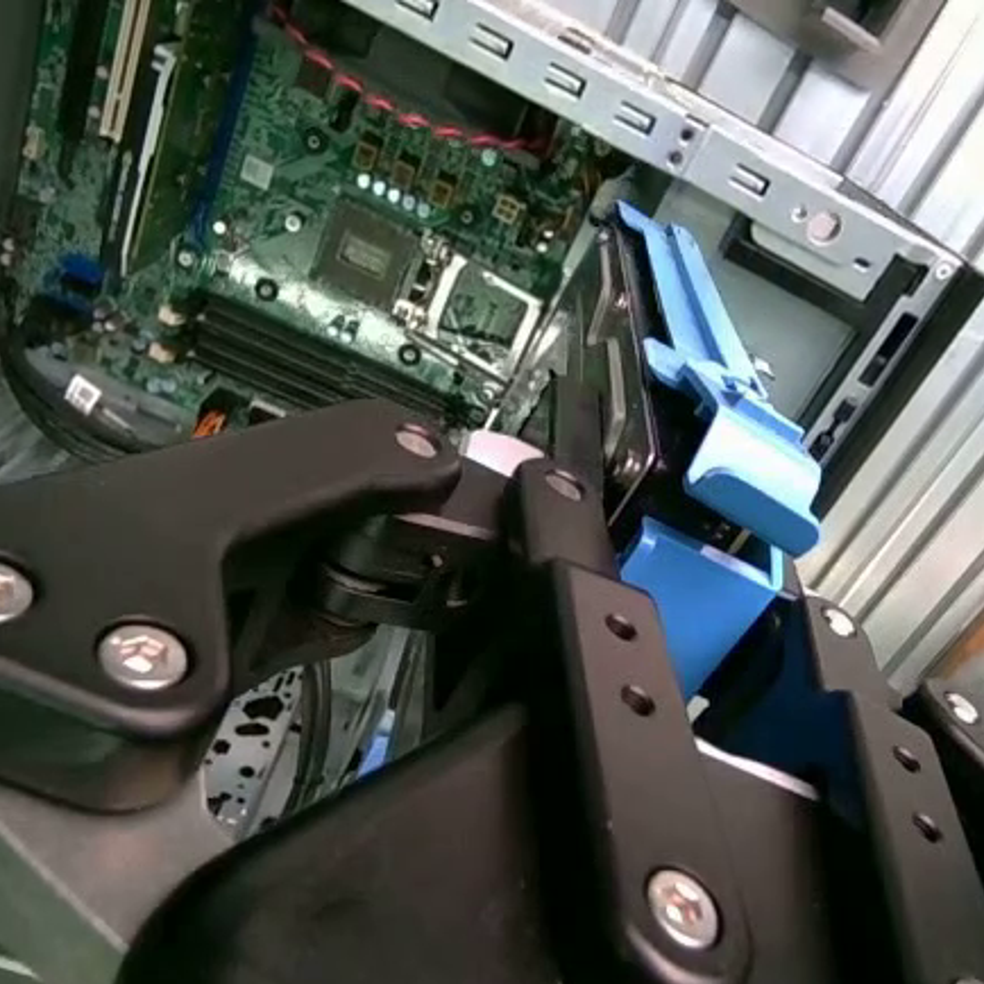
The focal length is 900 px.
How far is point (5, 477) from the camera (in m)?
0.40
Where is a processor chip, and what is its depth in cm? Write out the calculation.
Position in the image: (366, 255)
Edge pixels: (325, 237), (406, 277)
Span in the image = sqrt((406 - 325)^2 + (277 - 237)^2) = 90 px
True span: about 4.2 cm
Depth = focal length * true span / span in the image = 900 * 4.2 / 90 = 42.0 cm
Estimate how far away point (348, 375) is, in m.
0.45
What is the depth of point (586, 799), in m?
0.07
